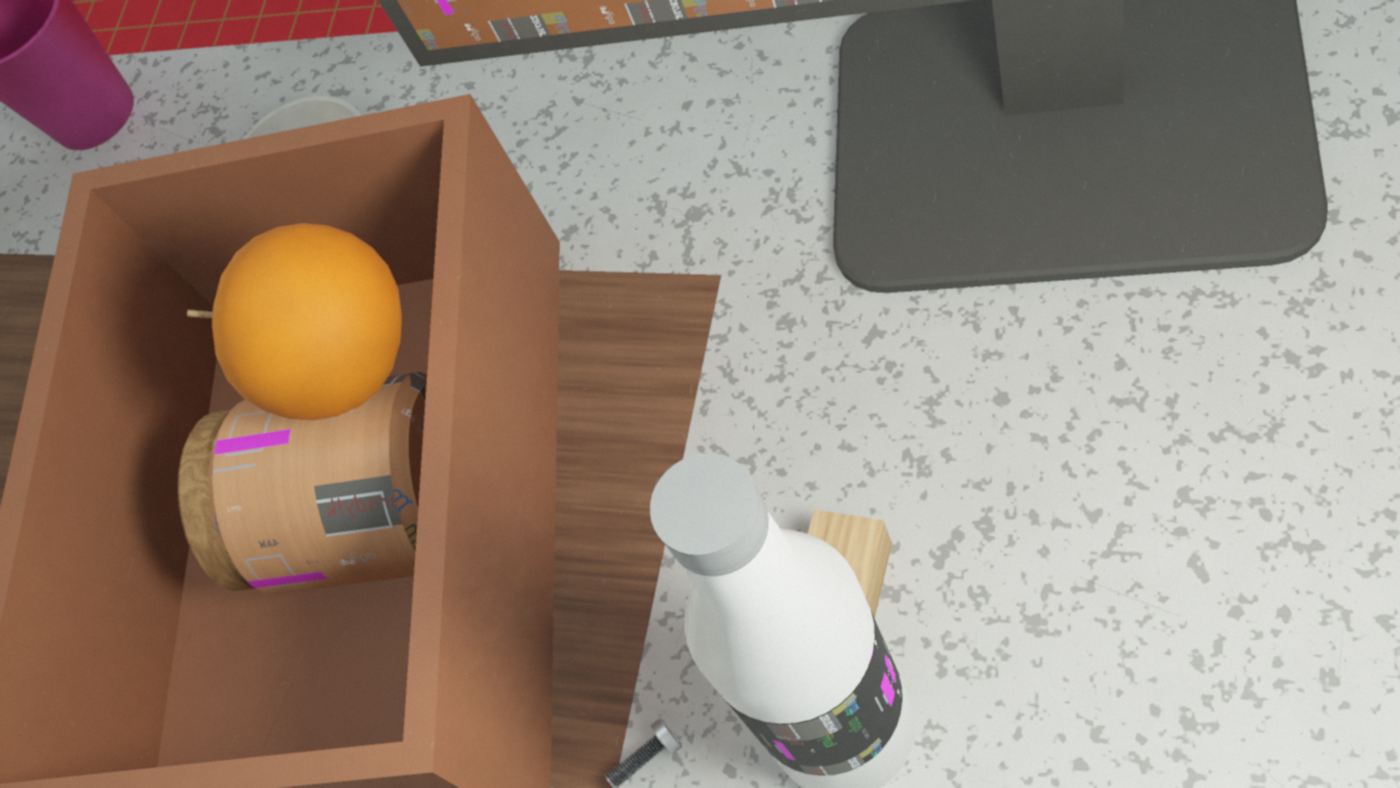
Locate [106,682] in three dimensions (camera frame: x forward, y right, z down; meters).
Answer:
(0.637, -0.259, 0.126)

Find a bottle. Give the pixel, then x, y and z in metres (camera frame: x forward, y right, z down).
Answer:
(783,631), at (0.443, 0.025, 0.072)

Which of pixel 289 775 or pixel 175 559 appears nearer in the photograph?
pixel 289 775

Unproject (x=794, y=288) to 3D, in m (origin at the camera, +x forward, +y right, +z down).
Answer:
(0.700, 0.045, -0.051)

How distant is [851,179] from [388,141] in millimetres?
220

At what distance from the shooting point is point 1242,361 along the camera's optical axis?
0.626 m

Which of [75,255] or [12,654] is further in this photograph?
[75,255]

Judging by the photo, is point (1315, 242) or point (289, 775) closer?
point (289, 775)

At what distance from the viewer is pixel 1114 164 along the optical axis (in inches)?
26.59

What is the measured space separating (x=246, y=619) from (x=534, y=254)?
22.0 centimetres

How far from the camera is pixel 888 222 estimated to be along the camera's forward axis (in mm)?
692

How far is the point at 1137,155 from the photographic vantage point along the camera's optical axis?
67.5cm

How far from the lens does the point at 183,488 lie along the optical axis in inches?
24.67

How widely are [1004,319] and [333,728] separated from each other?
13.91 inches

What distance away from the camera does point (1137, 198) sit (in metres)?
0.664

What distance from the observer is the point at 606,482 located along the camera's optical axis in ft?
2.220

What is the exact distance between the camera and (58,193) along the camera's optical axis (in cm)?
85.9

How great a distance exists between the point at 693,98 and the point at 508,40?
135mm
